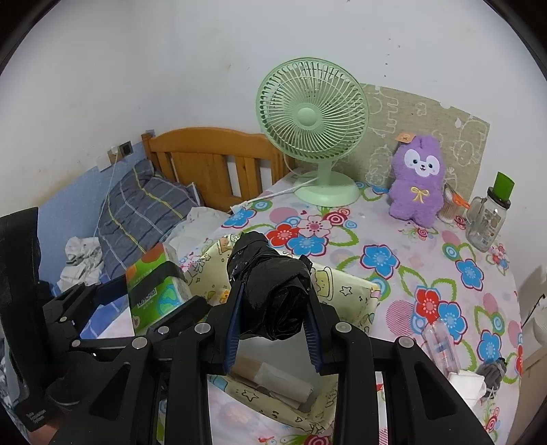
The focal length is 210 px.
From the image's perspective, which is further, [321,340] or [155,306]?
[155,306]

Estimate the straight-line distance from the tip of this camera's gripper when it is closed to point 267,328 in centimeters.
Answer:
3.2

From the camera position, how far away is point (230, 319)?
0.270ft

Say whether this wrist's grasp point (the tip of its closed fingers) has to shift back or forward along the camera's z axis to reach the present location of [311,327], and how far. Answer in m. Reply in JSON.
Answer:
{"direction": "back", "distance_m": 0.048}

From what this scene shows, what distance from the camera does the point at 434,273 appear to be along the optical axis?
0.296 meters

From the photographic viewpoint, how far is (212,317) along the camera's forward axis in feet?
0.284

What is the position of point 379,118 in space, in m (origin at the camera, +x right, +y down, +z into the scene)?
(0.278, -0.298, 0.432)

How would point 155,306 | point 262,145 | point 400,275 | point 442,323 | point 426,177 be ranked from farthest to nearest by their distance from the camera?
point 262,145
point 426,177
point 400,275
point 442,323
point 155,306

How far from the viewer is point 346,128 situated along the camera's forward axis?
32.1 centimetres

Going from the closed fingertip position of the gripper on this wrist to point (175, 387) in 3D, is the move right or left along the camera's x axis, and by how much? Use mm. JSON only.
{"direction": "left", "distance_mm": 29}

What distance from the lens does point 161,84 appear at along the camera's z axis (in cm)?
72.7

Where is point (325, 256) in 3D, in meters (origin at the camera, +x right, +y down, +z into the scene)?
(0.094, 0.038, 0.356)

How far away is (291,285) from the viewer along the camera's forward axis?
0.096 metres

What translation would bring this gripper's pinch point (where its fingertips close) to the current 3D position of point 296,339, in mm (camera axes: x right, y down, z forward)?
(31, 96, 111)

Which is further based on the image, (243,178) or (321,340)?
(243,178)

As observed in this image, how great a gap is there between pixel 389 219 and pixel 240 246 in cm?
39.6

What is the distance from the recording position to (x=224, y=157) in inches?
31.03

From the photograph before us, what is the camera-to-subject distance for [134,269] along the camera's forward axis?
0.526 ft

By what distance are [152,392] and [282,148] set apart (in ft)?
1.438

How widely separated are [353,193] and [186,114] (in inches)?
30.53

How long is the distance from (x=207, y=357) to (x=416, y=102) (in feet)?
1.956

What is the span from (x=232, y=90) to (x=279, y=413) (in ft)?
2.639

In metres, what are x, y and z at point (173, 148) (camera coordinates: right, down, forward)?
(-0.488, -0.429, 0.904)

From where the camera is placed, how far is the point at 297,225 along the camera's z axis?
0.427 m

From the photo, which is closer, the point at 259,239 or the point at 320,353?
the point at 320,353

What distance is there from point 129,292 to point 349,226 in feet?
1.297

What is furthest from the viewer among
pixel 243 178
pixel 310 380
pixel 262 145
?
pixel 243 178
